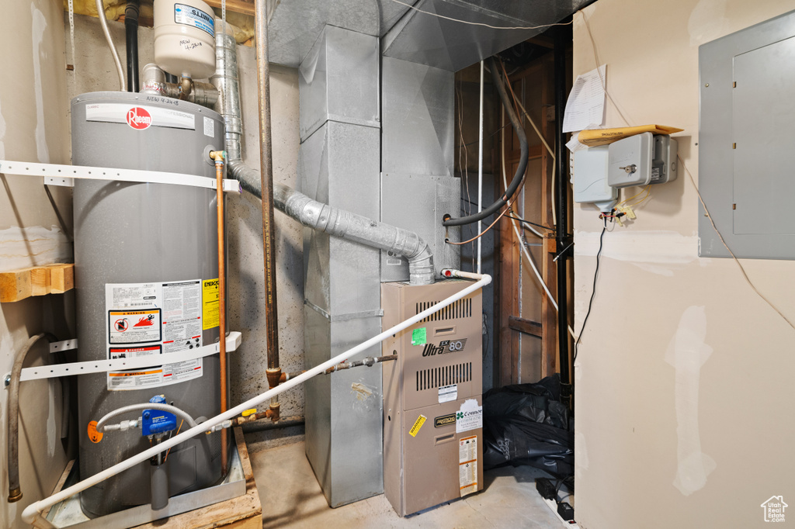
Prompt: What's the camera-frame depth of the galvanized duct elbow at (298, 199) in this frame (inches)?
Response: About 73.6 in from the camera.

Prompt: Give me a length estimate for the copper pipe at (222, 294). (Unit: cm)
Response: Maybe 117.6 cm.

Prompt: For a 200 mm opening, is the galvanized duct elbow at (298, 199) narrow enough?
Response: yes

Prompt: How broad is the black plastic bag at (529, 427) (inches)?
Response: Looks like 21.7 in.

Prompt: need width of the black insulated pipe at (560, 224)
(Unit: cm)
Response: My estimate is 5.0 cm.

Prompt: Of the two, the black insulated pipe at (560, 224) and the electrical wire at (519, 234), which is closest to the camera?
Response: Going with the black insulated pipe.

